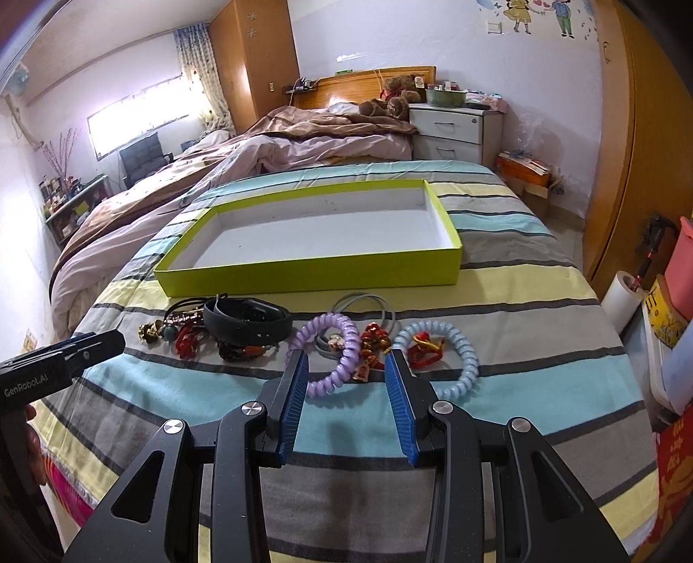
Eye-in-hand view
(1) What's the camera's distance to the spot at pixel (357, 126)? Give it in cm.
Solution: 111.5
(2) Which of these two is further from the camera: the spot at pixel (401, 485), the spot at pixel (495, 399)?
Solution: spot at pixel (495, 399)
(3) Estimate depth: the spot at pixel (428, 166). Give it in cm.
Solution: 41.1
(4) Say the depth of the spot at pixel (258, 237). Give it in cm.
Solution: 29.1
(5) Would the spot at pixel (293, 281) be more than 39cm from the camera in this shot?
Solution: no
